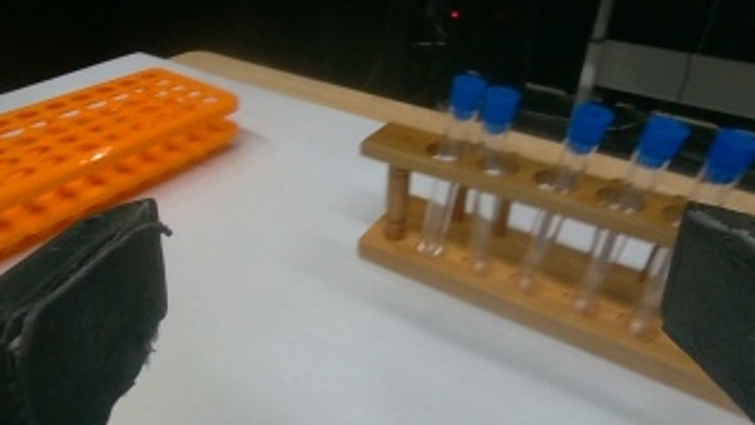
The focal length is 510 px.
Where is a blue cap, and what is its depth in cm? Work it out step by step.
Pixel: (737, 145)
Endpoints: (721, 182), (744, 130)
Apparent span = √((744 − 721)² + (182 − 130)²) = 57 px
Actual span ≈ 2.3 cm
Depth = focal length × actual span ÷ apparent span = 510 × 2.3 ÷ 57 = 20.6 cm
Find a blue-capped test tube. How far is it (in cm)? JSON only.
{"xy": [465, 83], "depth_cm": 26.4}
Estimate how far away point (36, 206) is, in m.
0.339
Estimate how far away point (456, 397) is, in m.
0.250
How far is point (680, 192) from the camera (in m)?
0.444
